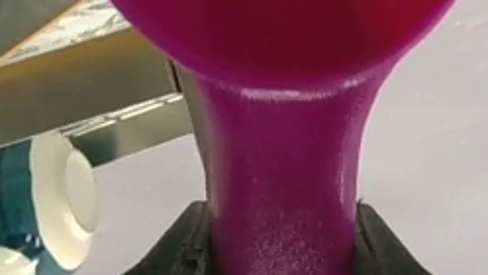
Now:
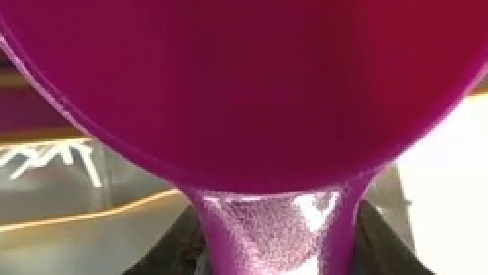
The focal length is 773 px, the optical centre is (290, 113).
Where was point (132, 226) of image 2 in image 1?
[1, 91]
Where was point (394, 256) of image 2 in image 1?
on the gripper
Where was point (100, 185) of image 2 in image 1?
out of view
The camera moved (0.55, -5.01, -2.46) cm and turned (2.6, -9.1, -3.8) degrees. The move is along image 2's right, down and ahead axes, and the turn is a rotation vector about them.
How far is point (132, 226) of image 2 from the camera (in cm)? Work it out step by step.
Match in image 1: (1, 91)
Lens distortion: small
Without the rotation = (1, 91) rotated by (-2.6, 9.1, 3.8) degrees = (135, 112)
Parallax in y = 112 − 226 = -114 px
Pixels from centre = 112 − 113 = -1 px
Depth = (focal length × move down − pixels from centre × move ahead) / parallax = (773 × (-5.01) − (-1) × (-2.46)) / (-114) = (-3872.73 − 2.46) / (-114) = -3875.19 / (-114) = 34.0 cm
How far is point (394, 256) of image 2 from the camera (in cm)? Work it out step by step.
Match in image 1: it moves with the camera, so can't triangulate
Depth ≈ 10.9 cm
